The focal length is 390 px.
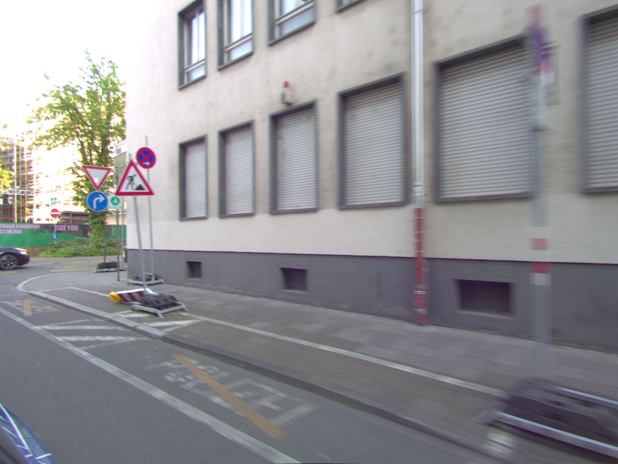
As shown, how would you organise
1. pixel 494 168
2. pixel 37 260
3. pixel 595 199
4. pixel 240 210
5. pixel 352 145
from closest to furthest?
pixel 595 199 → pixel 494 168 → pixel 352 145 → pixel 240 210 → pixel 37 260

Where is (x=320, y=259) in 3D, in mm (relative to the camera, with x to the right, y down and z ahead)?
(205, 497, 7150)

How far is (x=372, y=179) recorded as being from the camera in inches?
257

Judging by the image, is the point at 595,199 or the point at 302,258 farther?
the point at 302,258

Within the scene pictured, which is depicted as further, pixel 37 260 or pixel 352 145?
pixel 37 260

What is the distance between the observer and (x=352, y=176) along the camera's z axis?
6.82 m

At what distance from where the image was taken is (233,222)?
8843mm

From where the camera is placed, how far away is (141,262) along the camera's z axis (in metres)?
11.9

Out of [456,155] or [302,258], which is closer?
[456,155]

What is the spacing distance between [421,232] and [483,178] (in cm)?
112

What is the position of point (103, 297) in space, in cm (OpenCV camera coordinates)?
(-496, 153, 944)

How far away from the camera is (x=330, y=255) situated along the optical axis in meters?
7.03

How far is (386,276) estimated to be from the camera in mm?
6188

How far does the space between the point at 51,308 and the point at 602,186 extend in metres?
9.85

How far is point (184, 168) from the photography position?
34.4 feet

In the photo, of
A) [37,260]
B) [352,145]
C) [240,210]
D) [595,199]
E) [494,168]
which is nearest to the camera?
[595,199]

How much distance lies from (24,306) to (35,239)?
19.7 meters

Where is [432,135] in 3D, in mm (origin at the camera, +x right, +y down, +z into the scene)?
(1820, -1385, 5659)

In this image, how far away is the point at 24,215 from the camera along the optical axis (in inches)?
2343

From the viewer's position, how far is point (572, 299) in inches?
177

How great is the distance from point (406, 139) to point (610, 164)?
2.67 metres

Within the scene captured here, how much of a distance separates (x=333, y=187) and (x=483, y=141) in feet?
8.51

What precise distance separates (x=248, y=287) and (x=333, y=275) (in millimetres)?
2357
